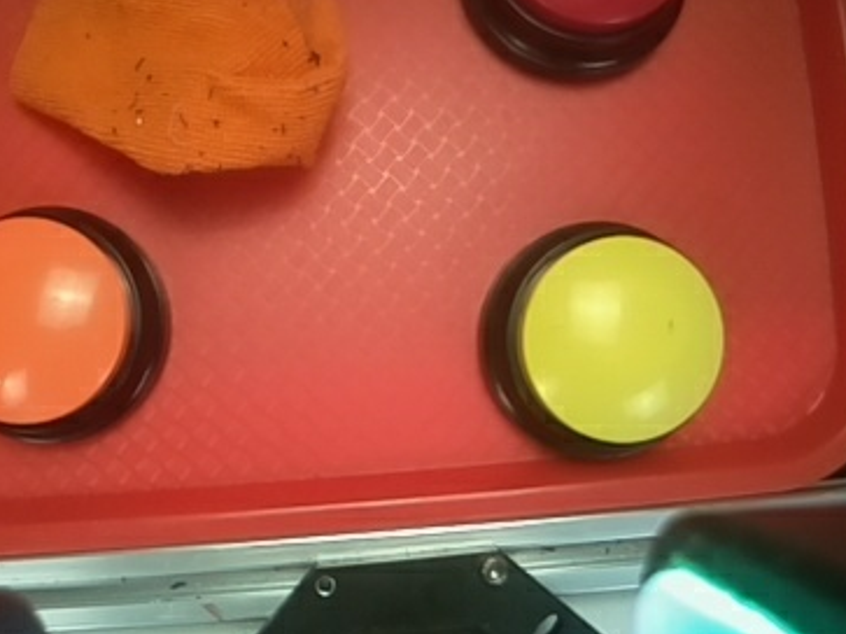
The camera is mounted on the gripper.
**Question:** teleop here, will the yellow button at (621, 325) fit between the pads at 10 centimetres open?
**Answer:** Yep

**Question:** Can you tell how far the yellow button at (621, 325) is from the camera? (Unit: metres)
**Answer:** 0.262 metres

